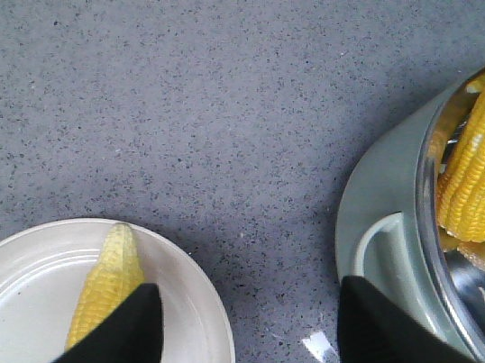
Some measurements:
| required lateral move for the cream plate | left |
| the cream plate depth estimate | 31.2cm |
